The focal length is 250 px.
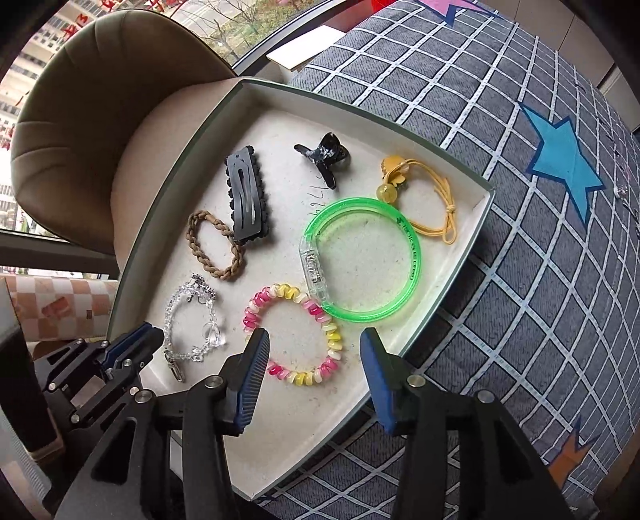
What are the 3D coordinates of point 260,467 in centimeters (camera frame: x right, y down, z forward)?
(-4.8, 17.7, 16.9)

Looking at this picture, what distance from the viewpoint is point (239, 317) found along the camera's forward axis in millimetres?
176

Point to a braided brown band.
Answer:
[213,244]

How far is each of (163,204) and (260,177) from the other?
88mm

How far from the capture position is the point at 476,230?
0.114m

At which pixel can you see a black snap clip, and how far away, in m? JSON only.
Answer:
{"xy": [246, 199], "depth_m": 0.173}

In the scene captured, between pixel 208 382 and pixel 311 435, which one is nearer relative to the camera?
pixel 208 382

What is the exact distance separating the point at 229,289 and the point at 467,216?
18.0 centimetres

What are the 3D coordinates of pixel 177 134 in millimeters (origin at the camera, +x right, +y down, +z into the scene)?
(-271, -275, 377)

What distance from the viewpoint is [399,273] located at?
0.498ft

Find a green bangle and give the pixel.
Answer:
(360, 256)

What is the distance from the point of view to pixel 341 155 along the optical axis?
0.152 meters

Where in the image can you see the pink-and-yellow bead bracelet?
(296, 332)

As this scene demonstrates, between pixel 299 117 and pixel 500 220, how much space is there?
176 millimetres

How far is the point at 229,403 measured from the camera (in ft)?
0.226

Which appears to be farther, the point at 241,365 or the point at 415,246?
the point at 415,246

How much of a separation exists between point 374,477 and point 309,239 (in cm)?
20.0

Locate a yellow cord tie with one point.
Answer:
(420, 192)

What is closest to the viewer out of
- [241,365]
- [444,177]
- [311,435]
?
[241,365]

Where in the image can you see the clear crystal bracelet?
[192,315]

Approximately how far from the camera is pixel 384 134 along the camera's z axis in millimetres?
139

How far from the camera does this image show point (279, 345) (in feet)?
0.552

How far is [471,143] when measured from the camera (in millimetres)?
143
